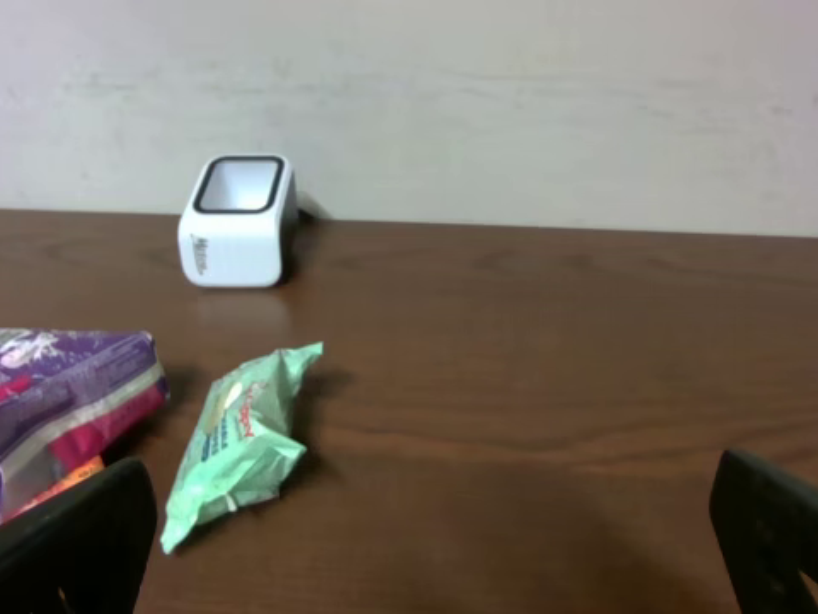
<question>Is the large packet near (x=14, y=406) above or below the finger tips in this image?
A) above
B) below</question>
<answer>A</answer>
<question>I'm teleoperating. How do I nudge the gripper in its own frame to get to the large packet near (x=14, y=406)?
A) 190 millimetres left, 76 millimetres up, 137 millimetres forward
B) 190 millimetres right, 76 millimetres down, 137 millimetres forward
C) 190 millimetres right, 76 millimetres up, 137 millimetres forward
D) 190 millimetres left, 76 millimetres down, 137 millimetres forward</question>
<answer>D</answer>
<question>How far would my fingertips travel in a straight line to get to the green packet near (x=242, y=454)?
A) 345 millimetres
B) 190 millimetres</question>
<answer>B</answer>
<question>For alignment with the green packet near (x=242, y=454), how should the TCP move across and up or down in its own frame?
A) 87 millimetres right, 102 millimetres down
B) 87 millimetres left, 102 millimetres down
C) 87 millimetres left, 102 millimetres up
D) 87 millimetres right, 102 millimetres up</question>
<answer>B</answer>
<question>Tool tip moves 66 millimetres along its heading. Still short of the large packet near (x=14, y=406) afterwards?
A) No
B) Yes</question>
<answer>B</answer>
